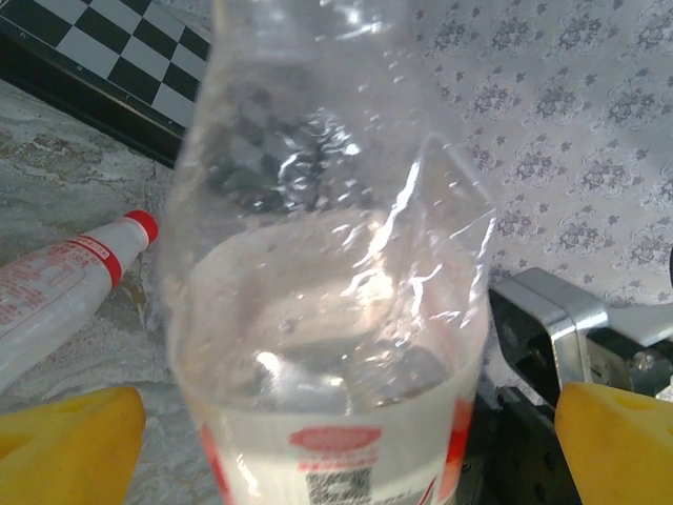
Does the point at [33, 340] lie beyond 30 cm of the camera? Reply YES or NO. NO
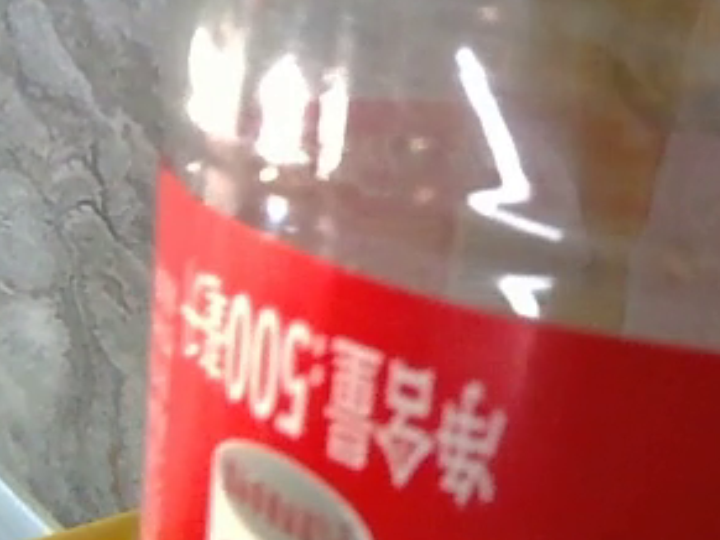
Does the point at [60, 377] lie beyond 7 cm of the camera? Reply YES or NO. YES
